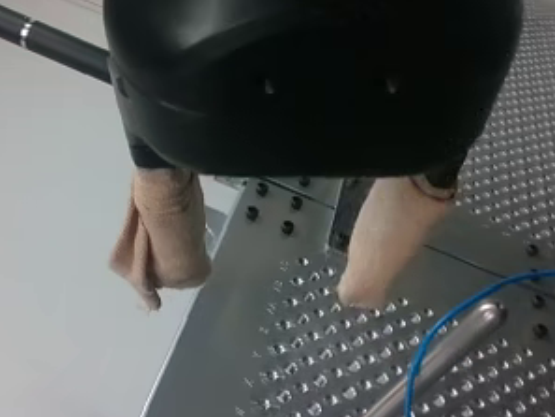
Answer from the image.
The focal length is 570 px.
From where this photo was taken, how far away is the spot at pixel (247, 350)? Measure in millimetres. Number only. 358
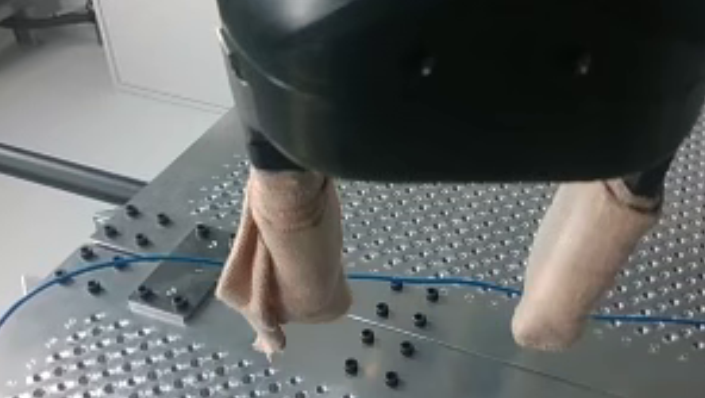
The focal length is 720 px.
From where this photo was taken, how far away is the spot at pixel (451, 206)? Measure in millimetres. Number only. 650
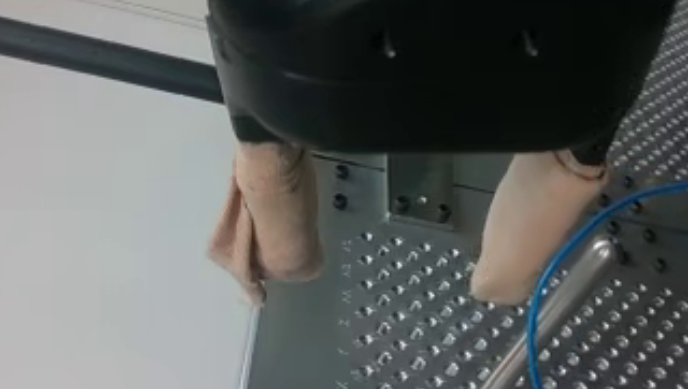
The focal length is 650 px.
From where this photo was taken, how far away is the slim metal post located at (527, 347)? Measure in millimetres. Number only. 265
